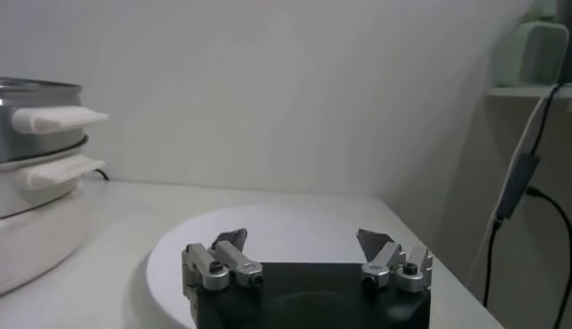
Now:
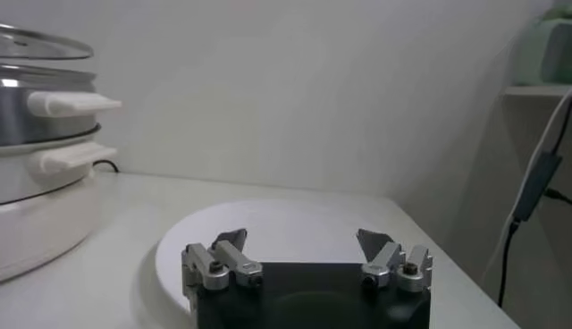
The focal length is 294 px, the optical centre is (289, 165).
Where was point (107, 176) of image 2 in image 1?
[97, 185]
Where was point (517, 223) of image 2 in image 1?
[500, 221]
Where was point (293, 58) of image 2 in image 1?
[280, 64]
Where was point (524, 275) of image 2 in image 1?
[509, 270]
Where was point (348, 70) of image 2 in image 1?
[334, 74]
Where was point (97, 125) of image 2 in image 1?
[85, 137]
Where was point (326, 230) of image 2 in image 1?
[315, 234]
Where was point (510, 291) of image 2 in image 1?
[497, 285]
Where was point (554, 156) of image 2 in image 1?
[533, 157]
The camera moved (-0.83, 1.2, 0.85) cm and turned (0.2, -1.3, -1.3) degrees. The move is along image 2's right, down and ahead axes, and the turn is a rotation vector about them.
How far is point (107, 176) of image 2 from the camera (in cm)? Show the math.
In image 1: (97, 185)
Lens distortion: small
Corrected for the turn = (97, 185) rotated by (-0.2, 1.3, 1.3) degrees = (106, 182)
Disparity in y = 182 − 176 = 6 px, too small to triangulate
Depth ≈ 64.5 cm
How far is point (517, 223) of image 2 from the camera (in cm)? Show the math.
In image 1: (500, 221)
Lens distortion: small
Corrected for the turn = (500, 221) rotated by (-0.2, 1.3, 1.3) degrees = (509, 228)
Disparity in x = 509 − 517 = -8 px, too small to triangulate
Depth ≈ 54.3 cm
